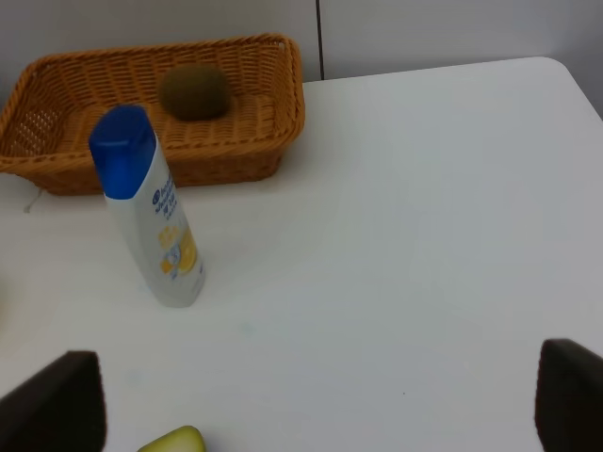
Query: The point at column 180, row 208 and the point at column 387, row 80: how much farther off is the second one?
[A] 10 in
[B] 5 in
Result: A
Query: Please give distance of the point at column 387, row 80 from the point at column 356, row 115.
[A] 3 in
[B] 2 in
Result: A
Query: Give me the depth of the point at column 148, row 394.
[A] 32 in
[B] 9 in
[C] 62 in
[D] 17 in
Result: D
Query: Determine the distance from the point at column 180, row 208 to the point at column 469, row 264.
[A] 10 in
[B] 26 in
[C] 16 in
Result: A
